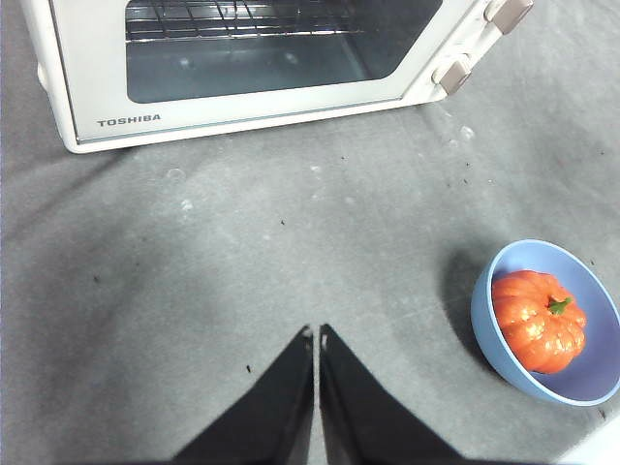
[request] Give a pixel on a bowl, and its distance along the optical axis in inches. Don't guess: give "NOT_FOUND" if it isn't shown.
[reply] <591, 388>, 13.6 in
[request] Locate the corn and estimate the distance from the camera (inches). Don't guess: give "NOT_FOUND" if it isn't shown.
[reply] NOT_FOUND
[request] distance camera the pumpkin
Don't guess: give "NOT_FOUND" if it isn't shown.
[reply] Roughly 13.6 in.
